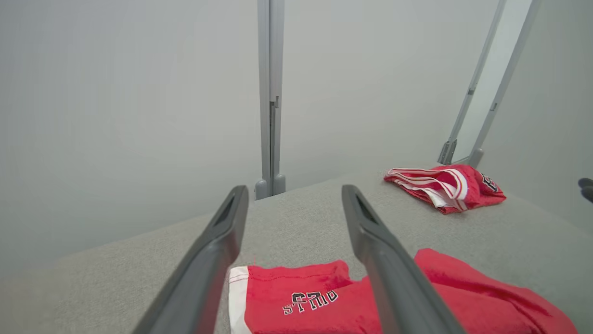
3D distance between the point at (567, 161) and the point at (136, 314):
129.4 cm.
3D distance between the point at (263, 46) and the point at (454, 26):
79.6 cm.
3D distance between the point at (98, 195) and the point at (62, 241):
15.1 cm.
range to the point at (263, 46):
61.0 cm.
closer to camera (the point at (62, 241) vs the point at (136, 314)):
The point at (136, 314).
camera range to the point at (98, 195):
56.1 cm.
